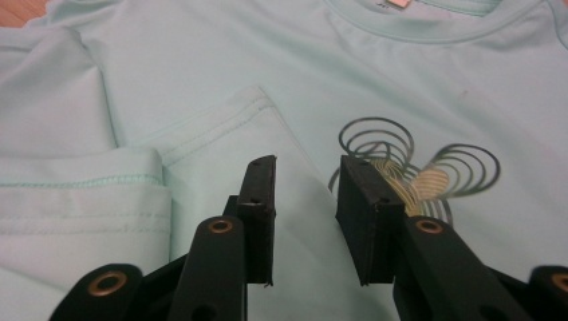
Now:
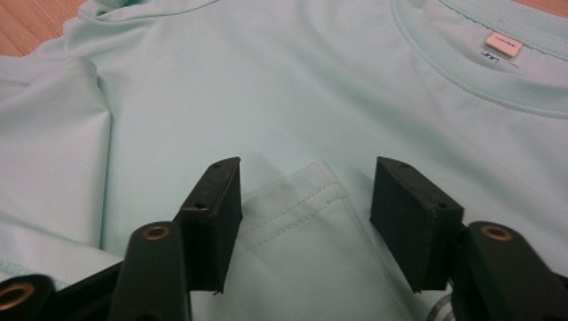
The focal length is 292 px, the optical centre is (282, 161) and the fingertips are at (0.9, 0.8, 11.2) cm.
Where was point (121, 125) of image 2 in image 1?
[108, 77]
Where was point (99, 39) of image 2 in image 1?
[78, 15]
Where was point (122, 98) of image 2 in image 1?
[105, 55]
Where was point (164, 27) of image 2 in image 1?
[130, 4]
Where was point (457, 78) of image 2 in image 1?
[360, 23]
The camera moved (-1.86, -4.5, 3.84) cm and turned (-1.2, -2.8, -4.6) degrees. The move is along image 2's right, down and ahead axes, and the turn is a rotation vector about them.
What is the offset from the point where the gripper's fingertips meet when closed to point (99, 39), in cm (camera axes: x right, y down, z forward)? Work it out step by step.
Same point in image 1: (78, 15)
Lens distortion: small
Without the rotation = (78, 15) rotated by (1.2, 2.8, 4.6) degrees = (109, -3)
Disparity in y = -3 - 39 = -42 px
Pixels from centre = -3 - 161 = -164 px
Depth = (focal length · move down - pixels from centre · move ahead) / disparity = (292 · (-4.5) - (-164) · 3.84) / (-42) = (-1314 - (-629.76)) / (-42) = -684.24 / (-42) = 16.3 cm
Right of the camera ≈ -10.4 cm
Down from the camera ≈ -6.9 cm
Offset = (right, down, depth) - fingertips = (-10.4, -6.9, 16.3) - (0.9, 0.8, 11.2) = (-11.3, -7.7, 5.1) cm
Between the fingers? no
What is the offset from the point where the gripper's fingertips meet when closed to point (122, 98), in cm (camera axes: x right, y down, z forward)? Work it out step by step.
Same point in image 1: (105, 55)
Lens distortion: small
Without the rotation = (105, 55) rotated by (1.2, 2.8, 4.6) degrees = (132, 38)
Disparity in y = 38 - 98 = -60 px
Pixels from centre = 38 - 161 = -123 px
Depth = (focal length · move down - pixels from centre · move ahead) / disparity = (292 · (-4.5) - (-123) · 3.84) / (-60) = (-1314 - (-472.32)) / (-60) = -841.68 / (-60) = 14.0 cm
Right of the camera ≈ -7.8 cm
Down from the camera ≈ -3.1 cm
Offset = (right, down, depth) - fingertips = (-7.8, -3.1, 14.0) - (0.9, 0.8, 11.2) = (-8.7, -3.9, 2.8) cm
Between the fingers? no
